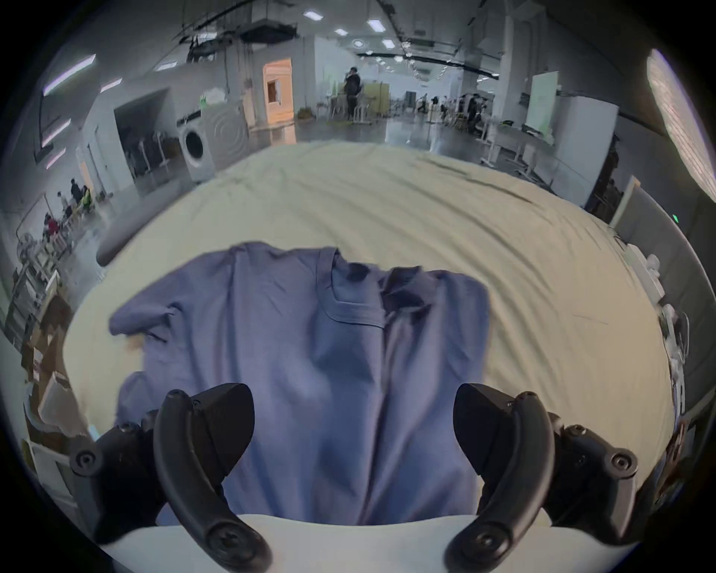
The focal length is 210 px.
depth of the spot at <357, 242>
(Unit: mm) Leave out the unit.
285

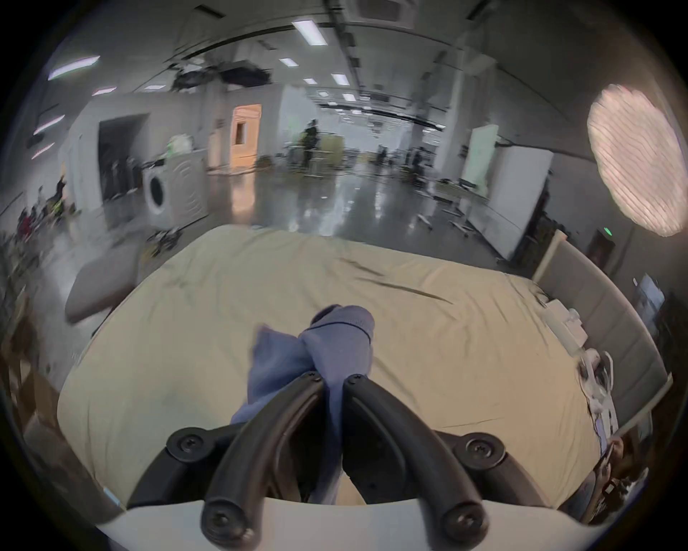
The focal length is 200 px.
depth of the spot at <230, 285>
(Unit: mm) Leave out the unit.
585

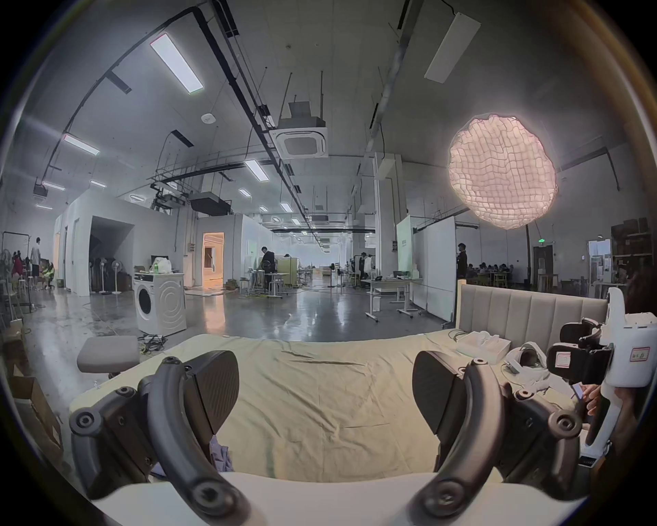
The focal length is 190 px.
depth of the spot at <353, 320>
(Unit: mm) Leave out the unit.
3554

